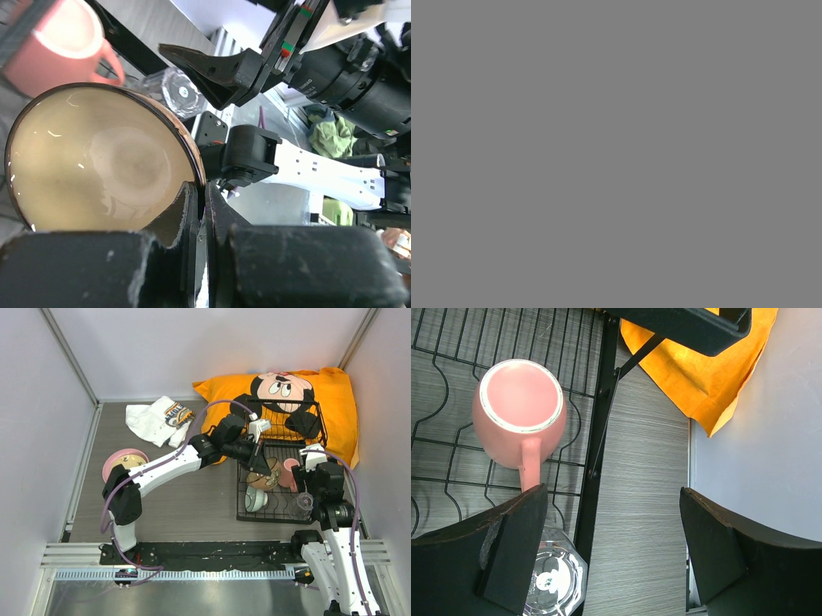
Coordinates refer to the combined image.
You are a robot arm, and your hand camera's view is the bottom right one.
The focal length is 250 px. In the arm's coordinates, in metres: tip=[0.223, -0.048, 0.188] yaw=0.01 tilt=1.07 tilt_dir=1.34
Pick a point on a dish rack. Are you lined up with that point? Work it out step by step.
Dish rack: at (599, 436)
Spot straight below the gripper: (557, 495)
Error right in the picture ≈ 0.034 m
Error up in the picture ≈ 0.065 m
Picture right, in the arm's axes = (cos(yaw), sin(yaw)) = (cos(0.01), sin(0.01)) = (1.000, 0.010)
Picture up, in the arm's axes = (-sin(yaw), cos(yaw)) = (-0.010, 1.000)
Move = error right * picture right + error up * picture up = 0.034 * (1.000, 0.010) + 0.065 * (-0.010, 1.000) = (0.033, 0.065) m
Target = tip + move = (0.223, -0.048) + (0.033, 0.065) = (0.256, 0.017) m
Distance to move = sqrt(0.033^2 + 0.065^2) = 0.073 m
Lined up (within 0.02 m)? 0.073 >= 0.02, so no
